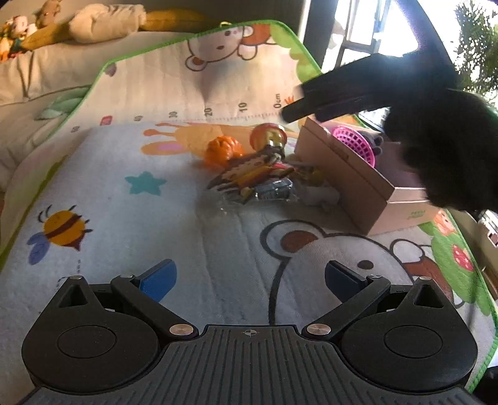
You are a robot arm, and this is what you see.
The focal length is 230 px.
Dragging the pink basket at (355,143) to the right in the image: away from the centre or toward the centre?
Away from the centre
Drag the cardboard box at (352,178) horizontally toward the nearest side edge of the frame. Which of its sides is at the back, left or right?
Left
